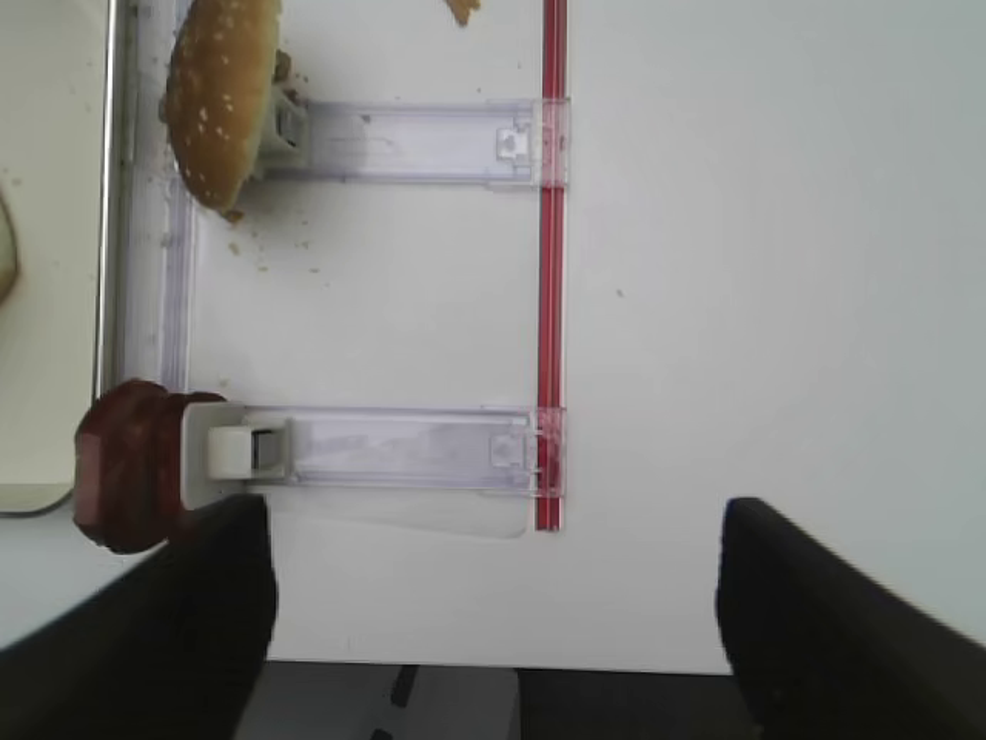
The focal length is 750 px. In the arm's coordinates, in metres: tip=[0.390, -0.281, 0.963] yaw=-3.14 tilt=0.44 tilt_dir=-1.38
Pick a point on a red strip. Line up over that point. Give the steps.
Red strip: pixel (549, 347)
Going straight down, the gripper lands at: (535, 450)
Error right in the image ≈ 0.006 m
Error up in the image ≈ 0.044 m
Image right, in the arm's axes = (cos(yaw), sin(yaw)) = (cos(-3.14), sin(-3.14)) = (-1.000, -0.002)
Image up, in the arm's axes = (-sin(yaw), cos(yaw)) = (0.002, -1.000)
Move = error right × image right + error up × image up = 0.006 × (-1.000, -0.002) + 0.044 × (0.002, -1.000) = (-0.006, -0.044) m
New position = tip + move = (0.390, -0.281) + (-0.006, -0.044) = (0.384, -0.325) m
Distance to move = √((-0.006)² + (-0.044)²) = 0.044 m
Already lined up (within 0.02 m)? 0.044 ≥ 0.02, so no
